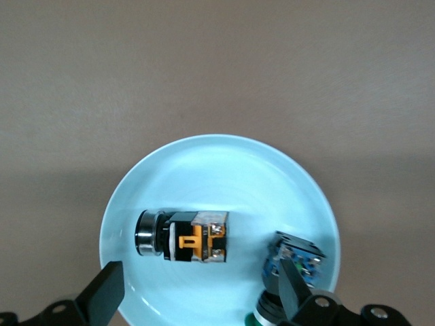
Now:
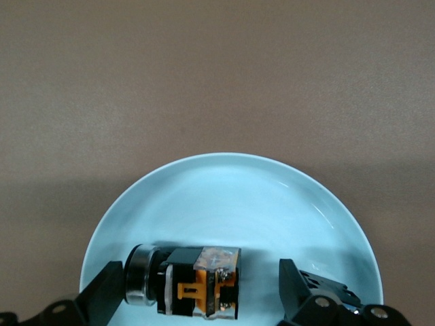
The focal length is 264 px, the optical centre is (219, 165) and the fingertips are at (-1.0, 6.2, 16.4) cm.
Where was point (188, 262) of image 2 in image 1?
[186, 220]
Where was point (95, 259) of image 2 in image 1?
[111, 222]
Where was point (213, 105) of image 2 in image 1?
[208, 95]
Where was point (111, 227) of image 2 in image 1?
[123, 195]
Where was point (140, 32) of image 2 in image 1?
[146, 31]
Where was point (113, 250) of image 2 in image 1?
[125, 215]
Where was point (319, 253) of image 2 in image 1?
[292, 218]
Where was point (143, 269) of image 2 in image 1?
[151, 227]
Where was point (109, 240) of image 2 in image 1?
[121, 207]
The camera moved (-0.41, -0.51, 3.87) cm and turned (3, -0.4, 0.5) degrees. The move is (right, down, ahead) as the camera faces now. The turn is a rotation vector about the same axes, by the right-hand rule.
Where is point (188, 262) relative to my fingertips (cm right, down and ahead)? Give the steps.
In image 1: (186, 220)
Lens distortion: small
Without the rotation = (186, 220) rotated by (-3, 0.4, -0.5) degrees = (188, 235)
Shift in y = 235 - 262 = -27 px
Pixels from centre = 235 - 165 = 70 px
Depth = (focal length * move down - pixels from centre * move ahead) / shift = (264 * (-0.51) - 70 * 3.87) / (-27) = (-134.64 - 270.9) / (-27) = -405.54 / (-27) = 15.0 cm
Right of the camera = (x - centre x) * depth / focal length = (188 - 219) * 15.0 / 264 = -1.8 cm
Down from the camera = (y - centre y) * depth / focal length = (262 - 165) * 15.0 / 264 = 5.5 cm
Offset = (right, down, depth) - fingertips = (-1.8, 5.5, 15.0) - (-1.0, 6.2, 16.4) = (-0.8, -0.7, -1.4) cm
Would closing now pinch that exact spot? yes
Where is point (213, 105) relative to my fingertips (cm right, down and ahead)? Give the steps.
In image 1: (208, 95)
Lens distortion: small
Without the rotation = (208, 95) rotated by (-3, 0.4, -0.5) degrees = (209, 110)
Shift in y = 110 - 105 = 5 px, too small to triangulate
Estimated depth: about 17.7 cm
Right of the camera = (x - centre x) * depth / focal length = (213 - 219) * 17.7 / 264 = -0.4 cm
Down from the camera = (y - centre y) * depth / focal length = (105 - 165) * 17.7 / 264 = -4.0 cm
Offset = (right, down, depth) - fingertips = (-0.4, -4.0, 17.7) - (-1.0, 6.2, 16.4) = (0.6, -10.2, 1.3) cm
Would closing now pinch that exact spot? no
